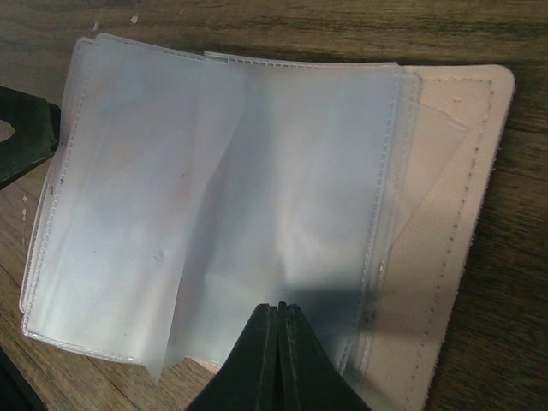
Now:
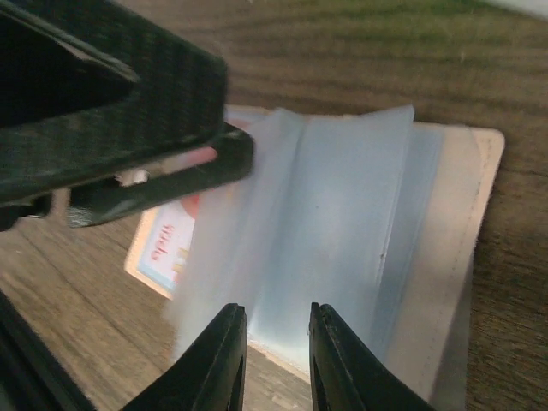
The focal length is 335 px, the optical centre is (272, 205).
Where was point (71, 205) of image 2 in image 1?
out of view
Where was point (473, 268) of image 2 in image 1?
[471, 273]
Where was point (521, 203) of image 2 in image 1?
[541, 177]
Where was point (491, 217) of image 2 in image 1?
[497, 200]
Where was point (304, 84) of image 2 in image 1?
[245, 26]
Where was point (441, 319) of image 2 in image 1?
[427, 345]
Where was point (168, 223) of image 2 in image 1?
hidden
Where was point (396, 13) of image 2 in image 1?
out of view
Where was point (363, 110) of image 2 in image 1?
[320, 56]
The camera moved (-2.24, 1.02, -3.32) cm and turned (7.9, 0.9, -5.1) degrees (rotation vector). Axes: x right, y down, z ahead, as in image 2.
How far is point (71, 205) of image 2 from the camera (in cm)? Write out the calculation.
Same point in image 1: out of view, so can't triangulate
Depth by eye ≈ 13.0 cm
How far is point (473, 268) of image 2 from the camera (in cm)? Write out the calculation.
Same point in image 1: (471, 273)
Lens distortion: small
Corrected for the turn = (471, 273) rotated by (-7.9, -0.9, 5.1) degrees = (463, 340)
Disparity in y = 340 - 268 = 72 px
Pixels from centre = 340 - 205 = 135 px
Depth = (focal length · move down - pixels from centre · move ahead) / disparity = (335 · 1.02 - 135 · (-3.32)) / 72 = (341.7 - (-448.2)) / 72 = 789.9 / 72 = 11.0 cm
